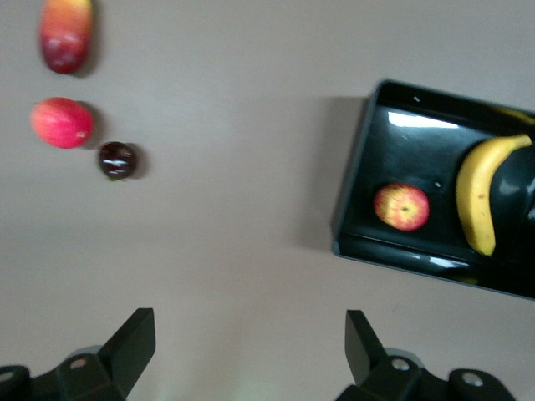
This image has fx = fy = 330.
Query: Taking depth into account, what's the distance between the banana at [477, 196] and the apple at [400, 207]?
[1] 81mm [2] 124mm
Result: [2]
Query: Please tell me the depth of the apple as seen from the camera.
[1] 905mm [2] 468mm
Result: [2]
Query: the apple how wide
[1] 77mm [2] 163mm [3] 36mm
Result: [1]
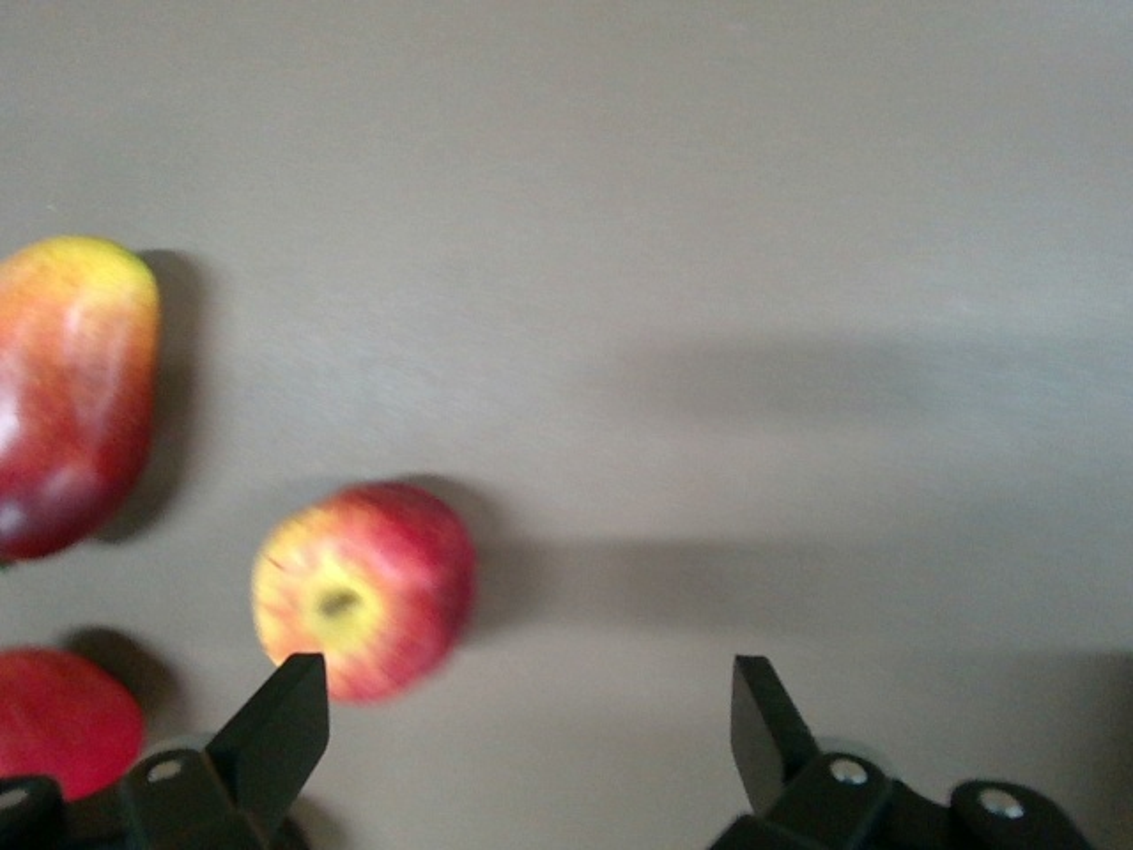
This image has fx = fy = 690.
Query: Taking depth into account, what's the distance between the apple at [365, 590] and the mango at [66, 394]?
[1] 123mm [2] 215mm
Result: [1]
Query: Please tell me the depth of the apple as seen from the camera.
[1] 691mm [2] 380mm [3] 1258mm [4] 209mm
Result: [4]
